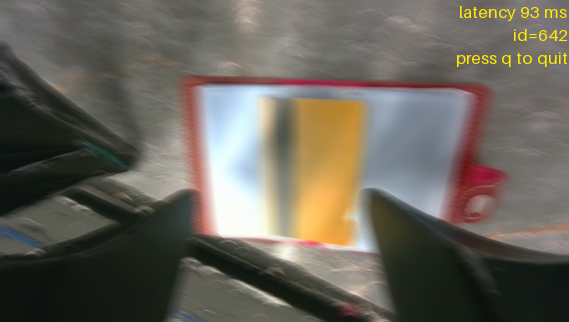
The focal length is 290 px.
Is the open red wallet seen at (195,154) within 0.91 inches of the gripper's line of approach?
nope
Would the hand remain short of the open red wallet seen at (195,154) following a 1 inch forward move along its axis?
yep
